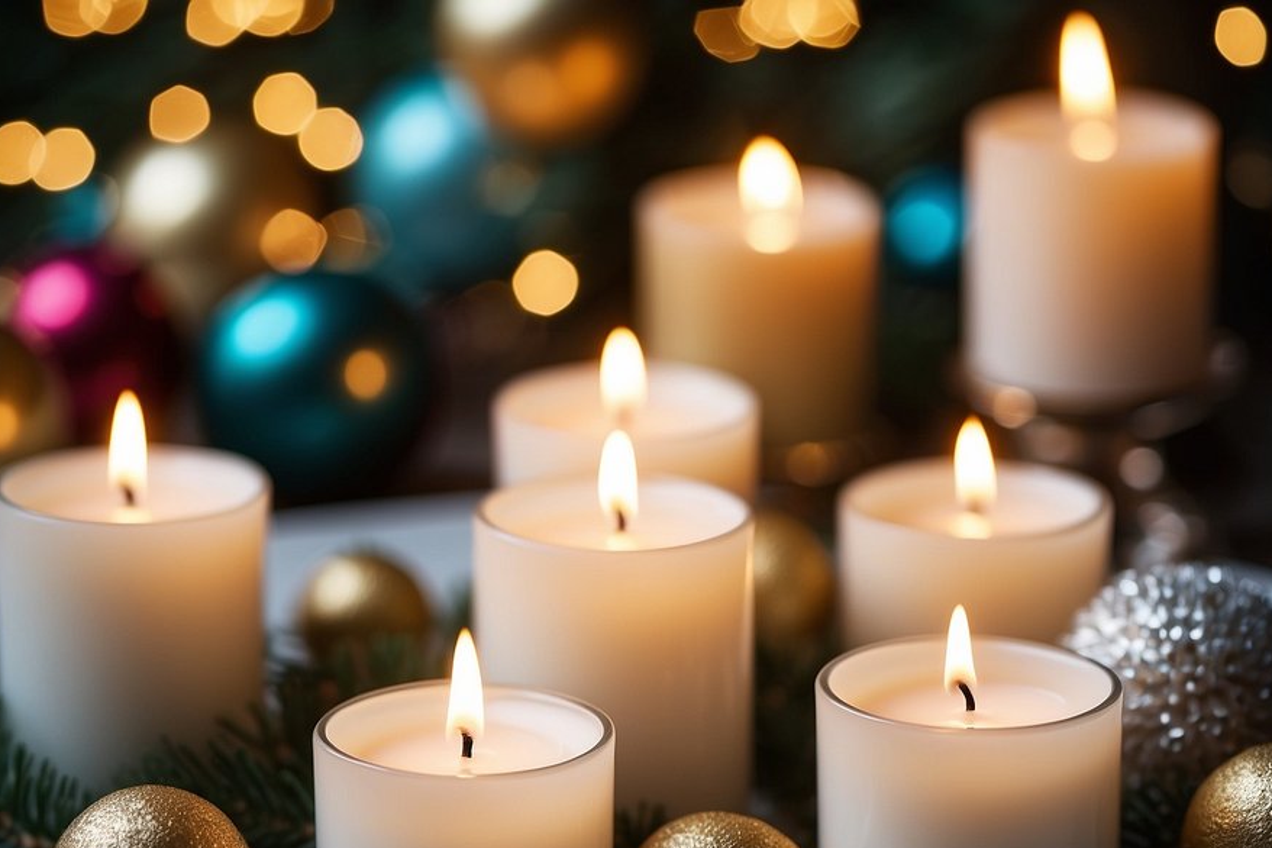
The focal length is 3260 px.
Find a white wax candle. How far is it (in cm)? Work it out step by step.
Pixel: (1090, 252)
Opposite edges: (1082, 410), (1097, 48)
Span in pixels = √((1097 - 1082)² + (410 - 48)²) = 362 px
Physical span ≈ 10.5 cm
Depth = focal length · physical span / span in pixels = 3260 · 10.5 / 362 = 94.6 cm
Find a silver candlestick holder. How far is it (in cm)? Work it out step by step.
Pixel: (1122, 448)
Opposite edges: (959, 393), (1206, 519)
Span in pixels = √((1206 - 959)² + (519 - 393)²) = 277 px
Physical span ≈ 8.4 cm
Depth = focal length · physical span / span in pixels = 3260 · 8.4 / 277 = 98.9 cm
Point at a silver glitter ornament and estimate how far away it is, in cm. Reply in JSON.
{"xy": [1195, 670], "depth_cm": 75.9}
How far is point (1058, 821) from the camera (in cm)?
69.8
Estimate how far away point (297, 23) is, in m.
1.147
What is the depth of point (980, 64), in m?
1.066
